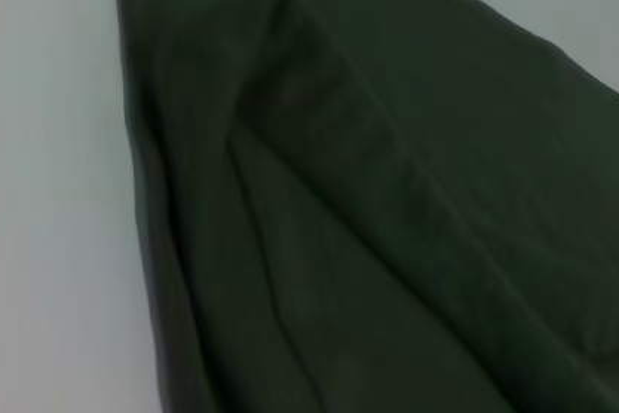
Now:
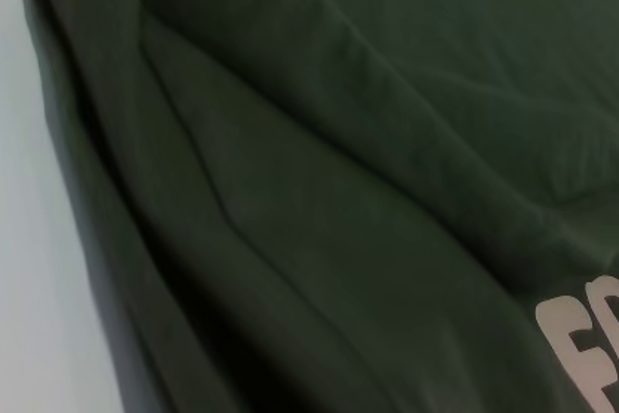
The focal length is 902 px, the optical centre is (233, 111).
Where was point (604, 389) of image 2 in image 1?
out of view
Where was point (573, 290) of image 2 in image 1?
out of view
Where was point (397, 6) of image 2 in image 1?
[442, 152]
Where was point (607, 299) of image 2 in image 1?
out of view
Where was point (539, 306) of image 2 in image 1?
out of view
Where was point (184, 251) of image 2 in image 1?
[252, 343]
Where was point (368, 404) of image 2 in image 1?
out of view
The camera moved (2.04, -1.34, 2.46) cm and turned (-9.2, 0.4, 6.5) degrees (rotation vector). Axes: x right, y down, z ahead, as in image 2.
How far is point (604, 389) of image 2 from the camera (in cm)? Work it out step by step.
Match in image 1: out of view, so can't triangulate
Depth ≈ 31.2 cm
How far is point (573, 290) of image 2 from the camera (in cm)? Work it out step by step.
Match in image 1: out of view, so can't triangulate
Depth ≈ 34.1 cm
